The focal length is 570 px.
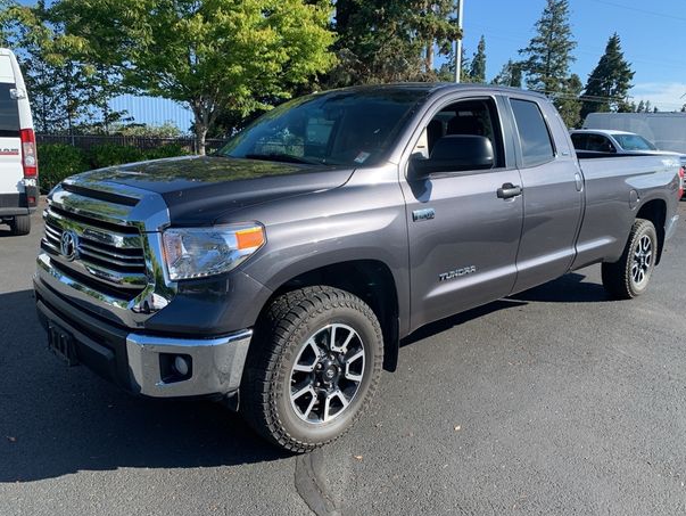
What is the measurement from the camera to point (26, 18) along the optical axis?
1453 centimetres

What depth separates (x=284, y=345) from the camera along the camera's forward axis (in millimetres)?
2755

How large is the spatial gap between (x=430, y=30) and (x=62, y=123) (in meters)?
12.6

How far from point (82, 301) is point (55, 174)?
11.9m

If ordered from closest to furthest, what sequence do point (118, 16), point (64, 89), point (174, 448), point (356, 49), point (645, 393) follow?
point (174, 448)
point (645, 393)
point (118, 16)
point (64, 89)
point (356, 49)

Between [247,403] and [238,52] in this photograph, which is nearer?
[247,403]

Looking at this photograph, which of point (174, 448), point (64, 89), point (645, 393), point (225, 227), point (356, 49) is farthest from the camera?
point (356, 49)

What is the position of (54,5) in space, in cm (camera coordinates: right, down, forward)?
(-720, -630, 1423)

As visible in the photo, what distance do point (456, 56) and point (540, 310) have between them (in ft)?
60.8

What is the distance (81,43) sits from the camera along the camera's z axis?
12.7 m

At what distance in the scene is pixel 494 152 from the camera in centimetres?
410

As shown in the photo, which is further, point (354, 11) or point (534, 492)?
point (354, 11)

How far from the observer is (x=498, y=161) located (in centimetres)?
409

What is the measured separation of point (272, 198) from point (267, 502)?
56.5 inches

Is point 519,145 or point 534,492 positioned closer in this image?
point 534,492

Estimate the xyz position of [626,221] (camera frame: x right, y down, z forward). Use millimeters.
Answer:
(2709, -348, 5451)

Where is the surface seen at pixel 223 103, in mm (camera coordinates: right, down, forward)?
(-3267, -4233, 15614)

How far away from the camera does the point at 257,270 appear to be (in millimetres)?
2630

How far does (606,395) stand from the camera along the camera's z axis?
3.82m

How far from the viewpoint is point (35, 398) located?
3.58 m

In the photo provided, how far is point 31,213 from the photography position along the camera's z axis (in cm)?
827

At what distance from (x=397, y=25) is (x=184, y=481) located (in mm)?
19798

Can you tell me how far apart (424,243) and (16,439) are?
2.52 m
